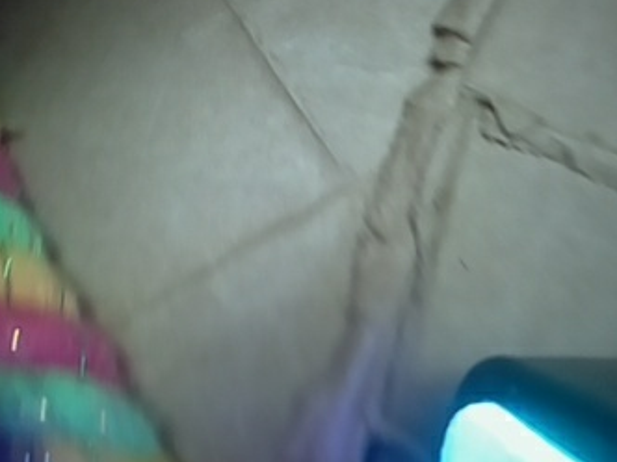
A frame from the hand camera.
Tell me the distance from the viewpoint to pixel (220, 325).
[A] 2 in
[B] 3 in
[B]
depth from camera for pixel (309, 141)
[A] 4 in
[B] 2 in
[A]
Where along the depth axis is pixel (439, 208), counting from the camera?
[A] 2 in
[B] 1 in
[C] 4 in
[C]
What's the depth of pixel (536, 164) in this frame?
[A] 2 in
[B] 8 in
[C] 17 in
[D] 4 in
[D]
